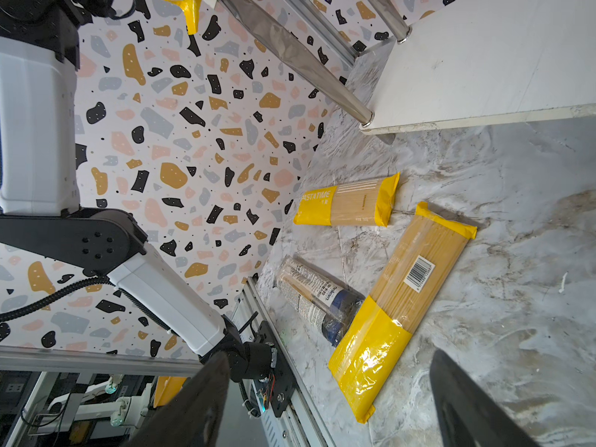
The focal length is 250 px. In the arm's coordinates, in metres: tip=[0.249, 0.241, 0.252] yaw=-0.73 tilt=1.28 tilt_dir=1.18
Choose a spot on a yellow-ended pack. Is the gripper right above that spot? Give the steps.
Yellow-ended pack: at (435, 238)
Going straight down, the gripper lands at: (529, 399)
Error right in the image ≈ -0.027 m
Error up in the image ≈ 0.159 m
Image right, in the arm's axes = (cos(yaw), sin(yaw)) = (cos(-0.73), sin(-0.73)) = (0.745, -0.667)
Image up, in the arm's axes = (-sin(yaw), cos(yaw)) = (0.667, 0.745)
Move = error right × image right + error up × image up = -0.027 × (0.745, -0.667) + 0.159 × (0.667, 0.745) = (0.086, 0.136) m
New position = tip + move = (0.249, 0.241) + (0.086, 0.136) = (0.335, 0.377) m
Distance to move = √(0.086² + 0.136²) = 0.161 m
Lined up (within 0.02 m)? 0.161 ≥ 0.02, so no
